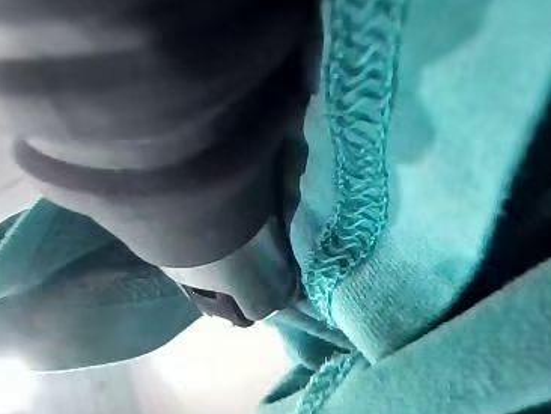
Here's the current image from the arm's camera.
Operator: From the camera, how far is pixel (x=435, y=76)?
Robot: ~6.1 centimetres
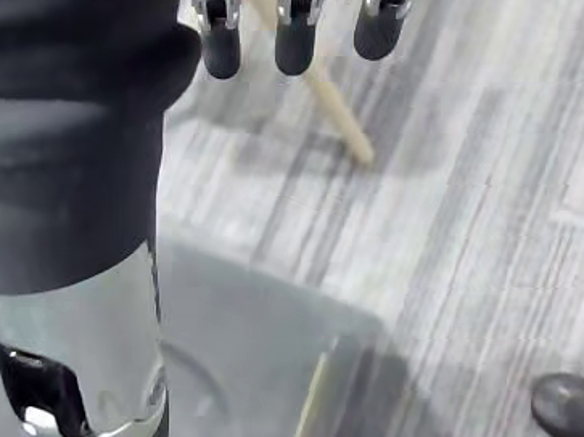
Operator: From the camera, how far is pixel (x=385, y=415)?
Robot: ~55.6 centimetres
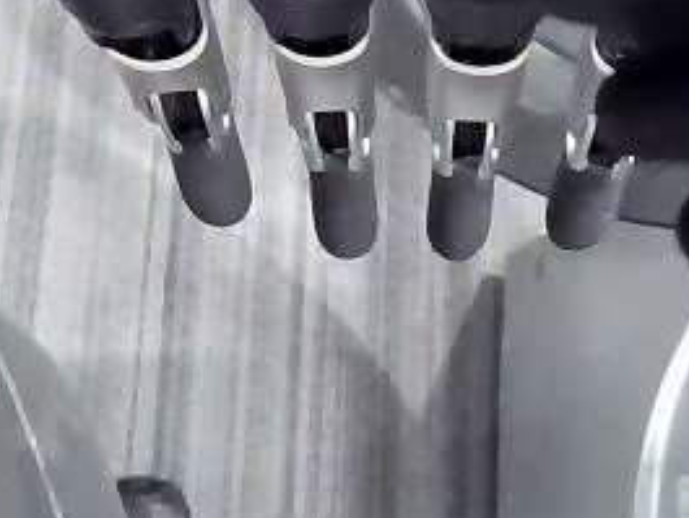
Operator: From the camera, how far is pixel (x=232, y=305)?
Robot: ~62.8 centimetres
